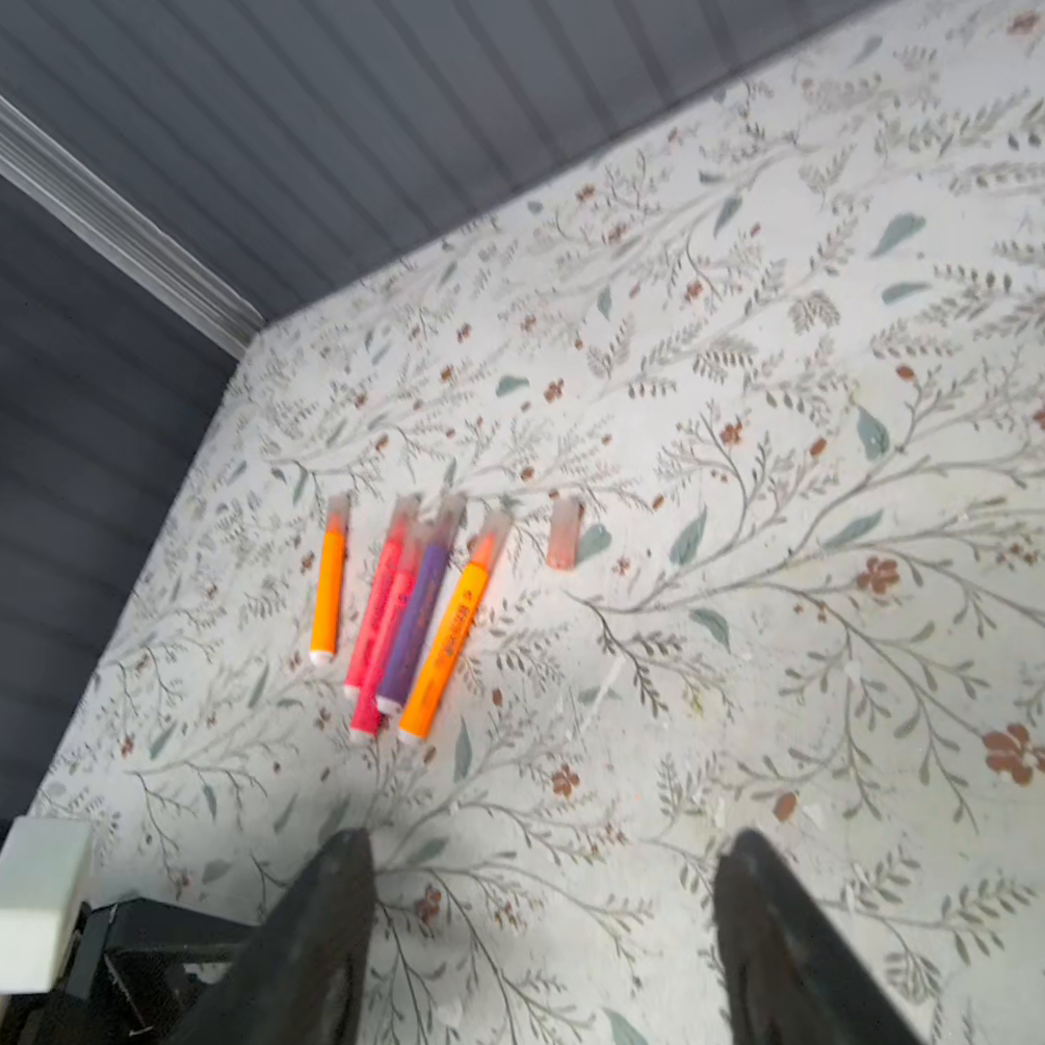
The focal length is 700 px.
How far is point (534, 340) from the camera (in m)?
0.514
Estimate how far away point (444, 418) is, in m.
0.533
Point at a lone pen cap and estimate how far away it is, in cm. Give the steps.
Location: (566, 530)
Edges: (560, 570), (569, 496)
Span in the image = sqrt((569 - 560)**2 + (570 - 496)**2) = 75 px
True span ~ 4.0 cm
Depth = focal length * true span / span in the image = 700 * 4.0 / 75 = 37.3 cm
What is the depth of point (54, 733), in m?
0.672
